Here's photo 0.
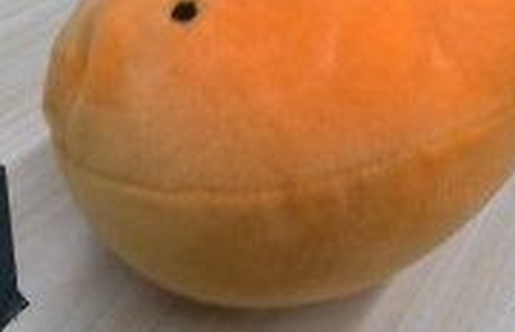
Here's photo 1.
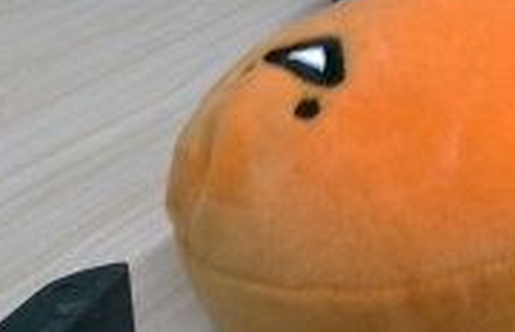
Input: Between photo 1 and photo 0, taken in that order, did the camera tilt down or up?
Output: down
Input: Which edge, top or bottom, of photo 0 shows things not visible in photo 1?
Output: bottom
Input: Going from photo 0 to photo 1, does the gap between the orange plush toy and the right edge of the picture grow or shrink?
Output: shrink
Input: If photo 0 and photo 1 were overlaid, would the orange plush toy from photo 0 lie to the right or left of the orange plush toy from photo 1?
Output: left
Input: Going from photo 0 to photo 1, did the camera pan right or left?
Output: left
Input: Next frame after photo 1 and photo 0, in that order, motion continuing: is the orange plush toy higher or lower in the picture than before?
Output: higher
